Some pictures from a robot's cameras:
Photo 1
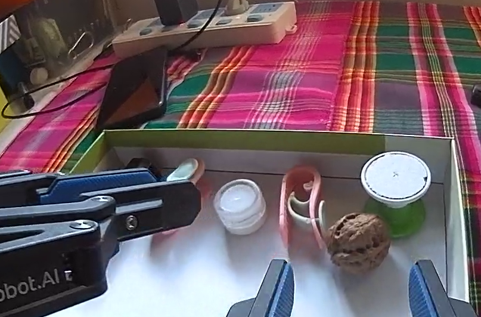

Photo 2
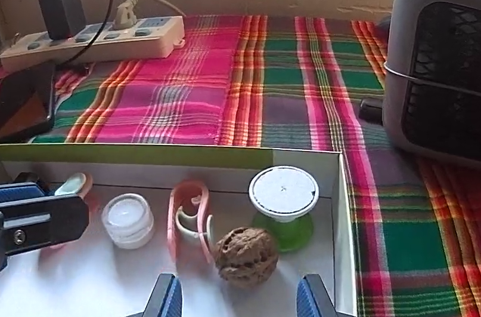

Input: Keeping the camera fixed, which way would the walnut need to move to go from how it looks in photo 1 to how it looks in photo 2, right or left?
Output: left
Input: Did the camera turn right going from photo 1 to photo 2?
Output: yes
